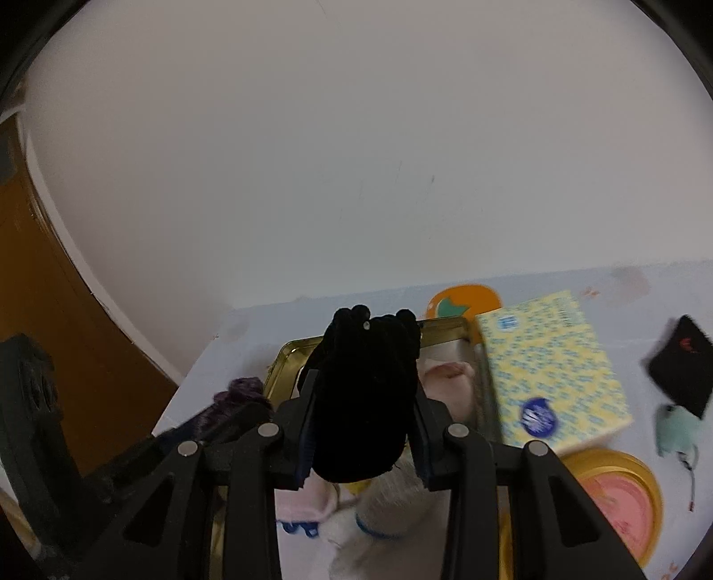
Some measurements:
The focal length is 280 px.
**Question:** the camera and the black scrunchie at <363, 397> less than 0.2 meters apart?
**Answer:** yes

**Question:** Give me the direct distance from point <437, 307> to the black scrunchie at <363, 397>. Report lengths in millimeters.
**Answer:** I get 198 millimeters.

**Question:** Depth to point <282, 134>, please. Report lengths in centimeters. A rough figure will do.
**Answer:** Its depth is about 20 centimeters.

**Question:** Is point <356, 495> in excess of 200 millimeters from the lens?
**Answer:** no

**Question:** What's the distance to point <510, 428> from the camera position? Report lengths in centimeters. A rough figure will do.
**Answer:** 11 centimeters.

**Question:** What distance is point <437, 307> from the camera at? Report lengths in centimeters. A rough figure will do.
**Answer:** It's 27 centimeters away.

